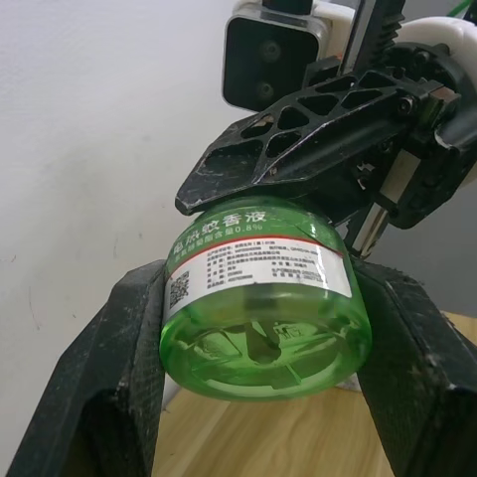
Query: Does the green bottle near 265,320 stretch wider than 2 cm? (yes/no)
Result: yes
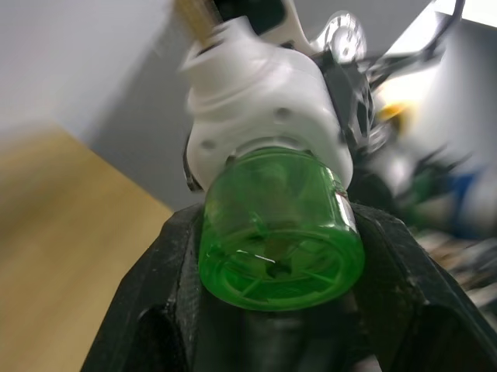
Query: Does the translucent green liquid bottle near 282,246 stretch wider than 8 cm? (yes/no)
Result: no
